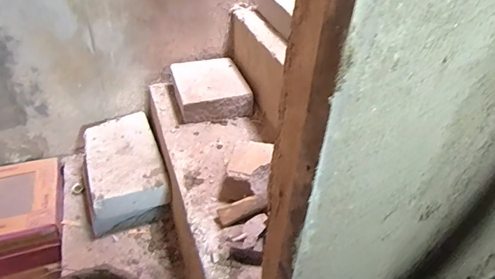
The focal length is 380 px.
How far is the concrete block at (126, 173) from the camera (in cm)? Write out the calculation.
Opposite edges: (107, 120), (135, 216)
Actual size ≈ 30.1 cm
Size in pixels = sqrt((135 - 107)^2 + (216 - 120)^2) = 100 px
Distance = focal length * actual size / size in pixels = 380 * 30.1 / 100 = 114.4 cm
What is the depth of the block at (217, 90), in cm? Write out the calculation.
Opposite edges: (174, 95), (249, 85)
Actual size ≈ 23.0 cm
Size in pixels = sqrt((249 - 174)^2 + (95 - 85)^2) = 76 px
Distance = focal length * actual size / size in pixels = 380 * 23.0 / 76 = 115.0 cm
